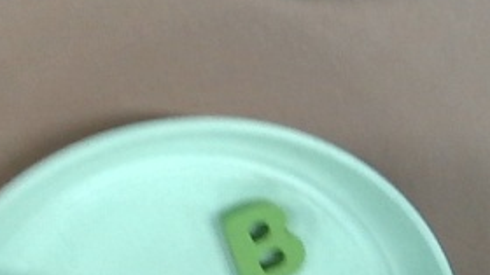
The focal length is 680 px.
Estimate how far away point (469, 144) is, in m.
0.25
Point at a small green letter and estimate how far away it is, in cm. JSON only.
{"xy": [266, 251], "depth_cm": 23.8}
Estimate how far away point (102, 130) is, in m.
0.23
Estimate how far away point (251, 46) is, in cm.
23.1
